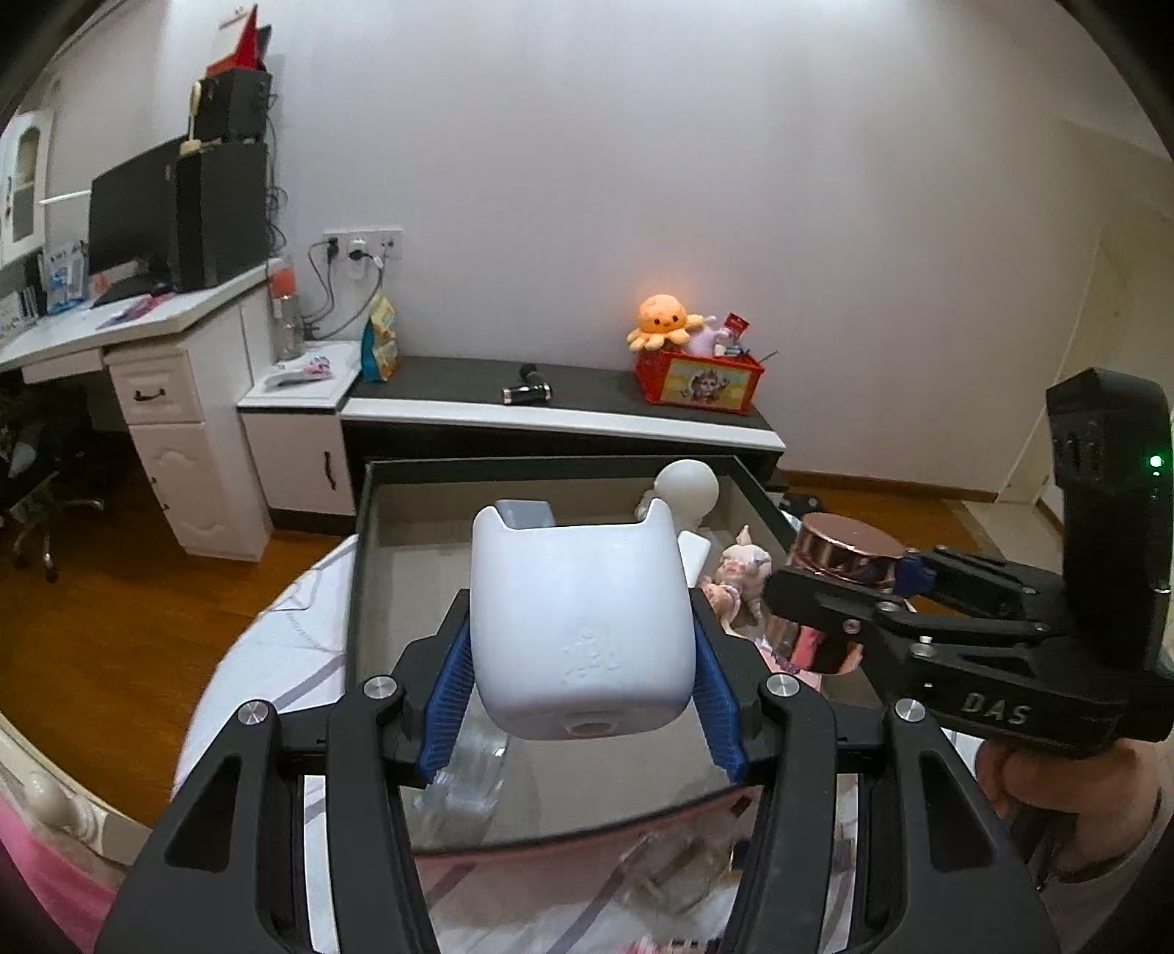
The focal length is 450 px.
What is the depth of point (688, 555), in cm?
26.8
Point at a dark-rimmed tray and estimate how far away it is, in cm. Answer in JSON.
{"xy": [513, 467], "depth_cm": 29.9}
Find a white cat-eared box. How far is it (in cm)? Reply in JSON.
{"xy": [580, 624], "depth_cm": 8.3}
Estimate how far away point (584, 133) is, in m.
0.92
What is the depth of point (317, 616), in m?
0.23
